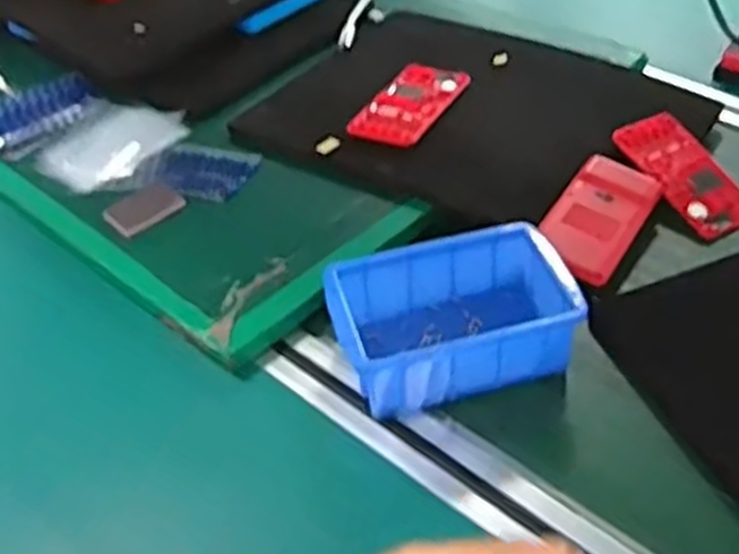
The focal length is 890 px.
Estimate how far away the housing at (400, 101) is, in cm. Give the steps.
Edges: (347, 134), (469, 77)
True span ≈ 11.5 cm
Span in pixels = sqrt((469 - 347)^2 + (134 - 77)^2) = 135 px
Distance from the camera = focal length * true span / span in pixels = 890 * 11.5 / 135 = 75.8 cm
